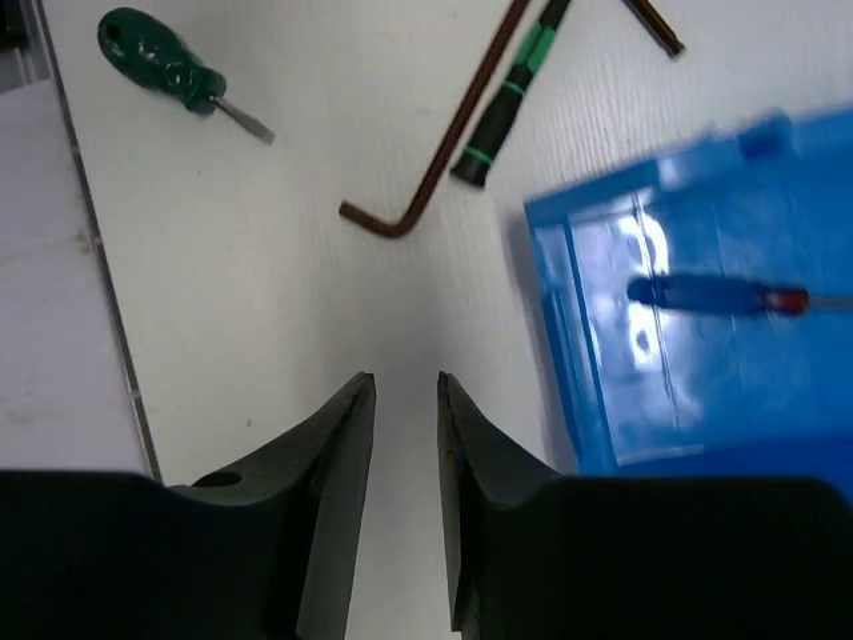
- Counting the stubby green-handled screwdriver at (149, 54) and the hex key at (389, 230), how many lie further right in the image than the hex key at (389, 230): none or one?
- none
- Reading the image from its top edge downward, does the stubby green-handled screwdriver at (149, 54) come after the hex key at (389, 230)?
- no
- Measured horizontally, which is nearer the left border of the photo: the hex key at (389, 230) or the stubby green-handled screwdriver at (149, 54)?
- the stubby green-handled screwdriver
